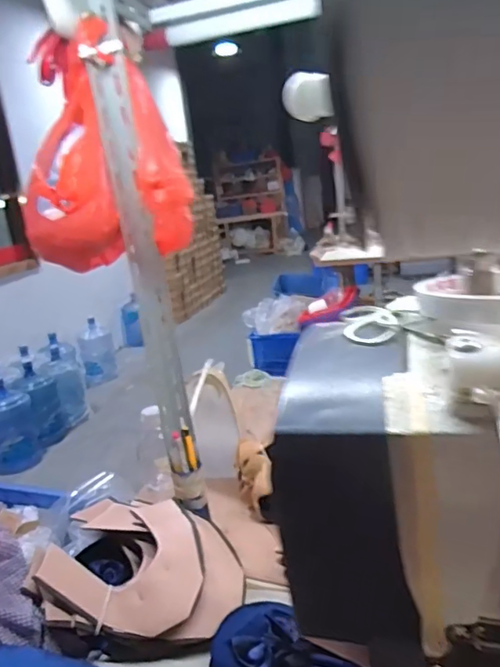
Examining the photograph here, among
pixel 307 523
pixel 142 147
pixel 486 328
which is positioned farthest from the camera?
pixel 142 147

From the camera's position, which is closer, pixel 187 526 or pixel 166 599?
pixel 166 599

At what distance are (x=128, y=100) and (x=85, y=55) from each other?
0.220ft

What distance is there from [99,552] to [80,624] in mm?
121

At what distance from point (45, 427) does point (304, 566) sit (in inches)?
101.14

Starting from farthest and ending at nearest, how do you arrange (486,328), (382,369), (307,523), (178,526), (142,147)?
(178,526) → (142,147) → (307,523) → (382,369) → (486,328)

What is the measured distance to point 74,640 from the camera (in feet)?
2.035

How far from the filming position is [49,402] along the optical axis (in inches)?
102.93

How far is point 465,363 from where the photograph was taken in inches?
7.48

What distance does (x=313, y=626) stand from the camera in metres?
0.248

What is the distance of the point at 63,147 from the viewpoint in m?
0.592

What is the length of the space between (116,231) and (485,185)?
556 millimetres

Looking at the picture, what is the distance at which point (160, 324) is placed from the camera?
721 millimetres

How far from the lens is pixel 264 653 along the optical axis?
547mm

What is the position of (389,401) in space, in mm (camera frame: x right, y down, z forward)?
(55, 27, 209)

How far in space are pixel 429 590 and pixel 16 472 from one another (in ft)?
8.765

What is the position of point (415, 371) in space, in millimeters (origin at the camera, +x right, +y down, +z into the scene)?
(68, 16, 219)

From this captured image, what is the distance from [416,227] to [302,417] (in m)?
0.095

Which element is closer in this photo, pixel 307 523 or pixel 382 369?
pixel 382 369

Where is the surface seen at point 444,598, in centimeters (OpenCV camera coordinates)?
(7.9, 10.7, 21.5)

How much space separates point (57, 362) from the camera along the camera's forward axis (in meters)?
2.745

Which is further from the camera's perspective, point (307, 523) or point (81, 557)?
point (81, 557)

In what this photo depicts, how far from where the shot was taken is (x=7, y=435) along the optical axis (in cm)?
245.8
